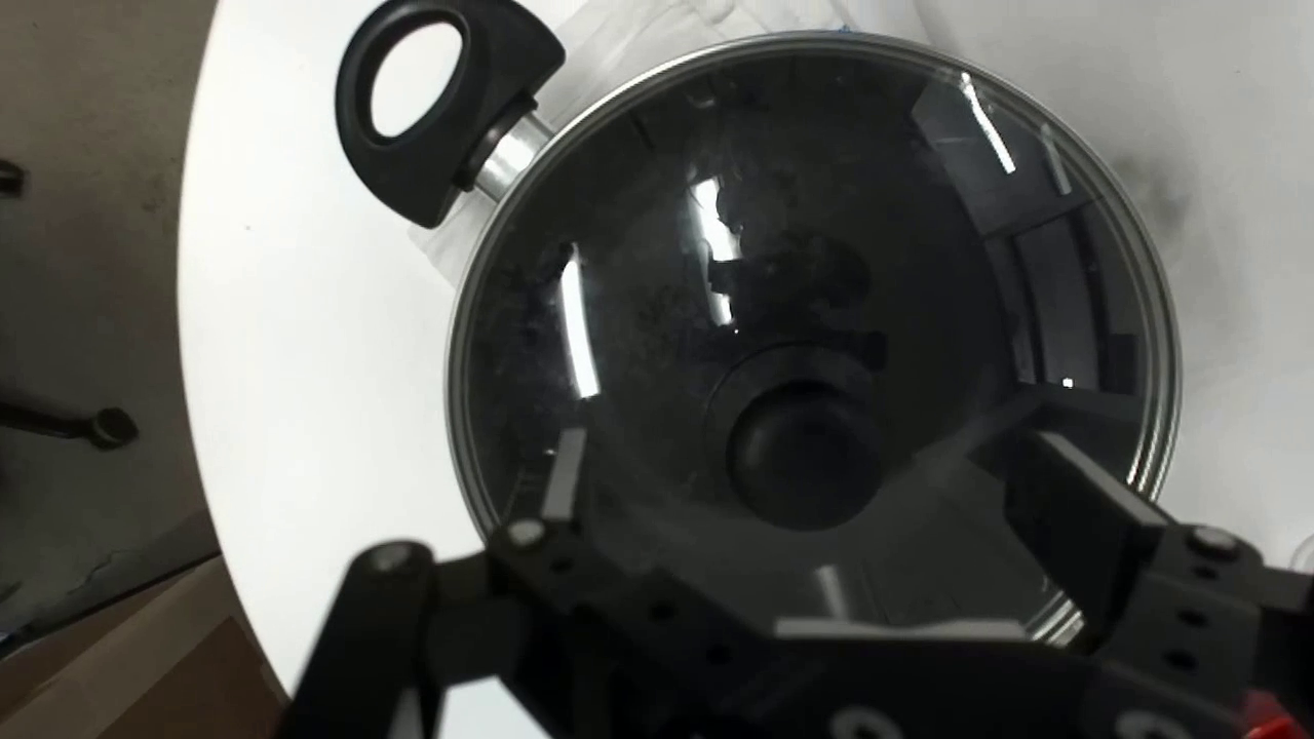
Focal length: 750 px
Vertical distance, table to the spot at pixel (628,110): 0.108m.
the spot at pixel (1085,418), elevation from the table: 0.099m.
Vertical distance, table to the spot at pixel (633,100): 0.108m.
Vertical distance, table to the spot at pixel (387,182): 0.100m.
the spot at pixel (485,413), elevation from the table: 0.107m.
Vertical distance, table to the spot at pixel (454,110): 0.105m.
